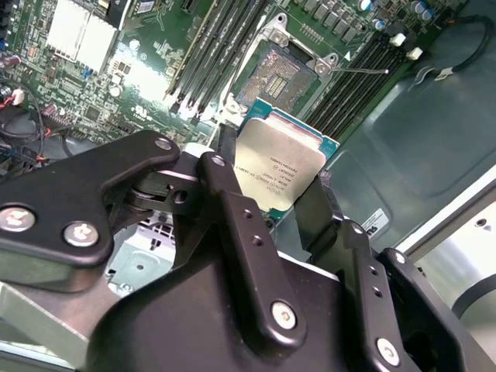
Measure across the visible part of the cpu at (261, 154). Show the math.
True size ~ 4.2 cm
Endpoints: (236, 139), (310, 183)
Apparent size = sqrt((310 - 236)**2 + (183 - 139)**2) = 86 px
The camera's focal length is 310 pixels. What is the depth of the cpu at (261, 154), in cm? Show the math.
Depth = focal length * true size / apparent size = 310 * 4.2 / 86 = 15.1 cm
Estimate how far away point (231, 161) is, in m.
0.12
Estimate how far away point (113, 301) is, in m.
0.06
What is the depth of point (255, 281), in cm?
6.5
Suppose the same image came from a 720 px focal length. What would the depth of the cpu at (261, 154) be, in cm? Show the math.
Depth = focal length * true size / apparent size = 720 * 4.2 / 86 = 35.2 cm
